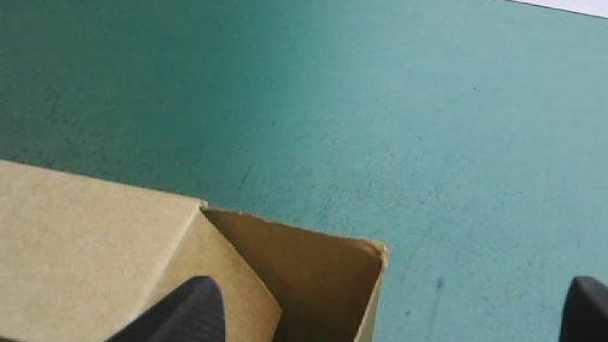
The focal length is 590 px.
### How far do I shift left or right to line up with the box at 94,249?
Roughly 13.3 cm to the left for the box at 94,249.

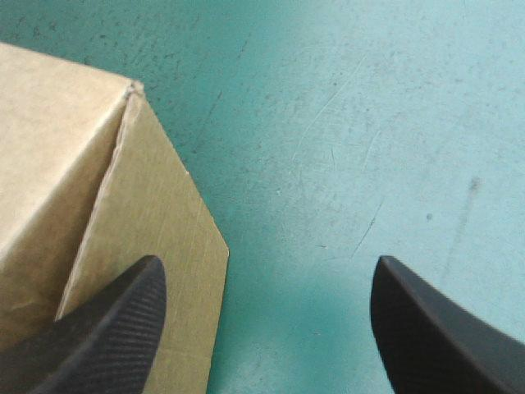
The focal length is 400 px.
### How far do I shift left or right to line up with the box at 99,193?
Roughly 4.3 cm to the left for the box at 99,193.

